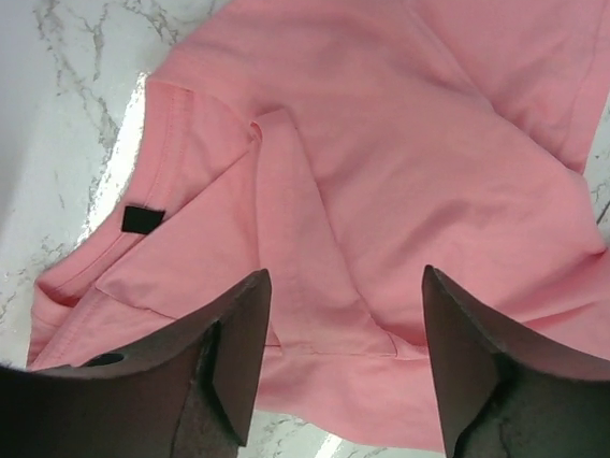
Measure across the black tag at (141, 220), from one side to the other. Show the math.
Physical span: about 1.6 cm
Opposite edges: (140, 234), (144, 207)
Span in pixels = sqrt((144 - 140)^2 + (234 - 207)^2) = 27 px
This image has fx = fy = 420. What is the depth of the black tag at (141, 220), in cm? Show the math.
Depth = focal length * physical span / span in pixels = 420 * 1.6 / 27 = 24.9 cm
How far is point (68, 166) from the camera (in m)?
0.228
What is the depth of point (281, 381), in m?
0.314
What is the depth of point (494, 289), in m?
0.329
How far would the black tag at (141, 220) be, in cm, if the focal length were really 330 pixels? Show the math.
Depth = focal length * physical span / span in pixels = 330 * 1.6 / 27 = 19.6 cm
